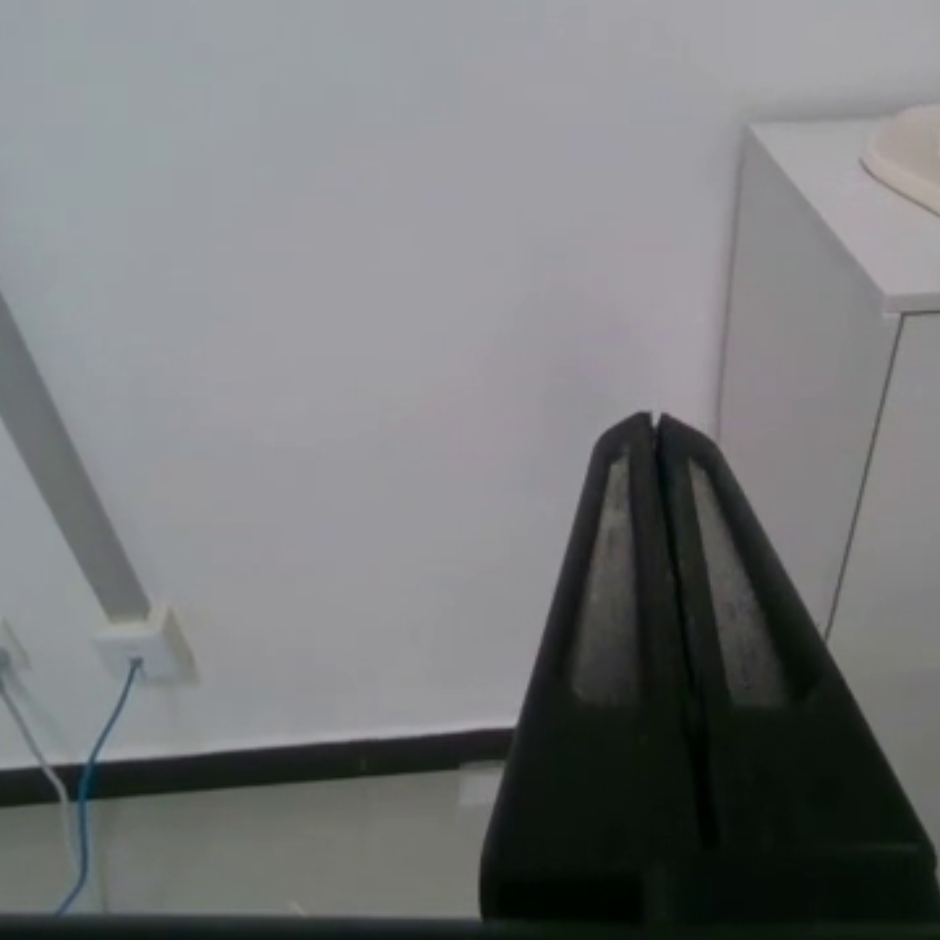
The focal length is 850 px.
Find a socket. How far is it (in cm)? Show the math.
Position in the image: (150, 641)
Edges: (114, 670), (183, 639)
Size in pixels = √((183 - 114)² + (670 - 639)²) = 76 px
Real size ≈ 8.3 cm
Depth = focal length × real size / size in pixels = 850 × 8.3 / 76 = 92.8 cm
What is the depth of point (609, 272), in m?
0.75
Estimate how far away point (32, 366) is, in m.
0.74
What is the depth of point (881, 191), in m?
0.55
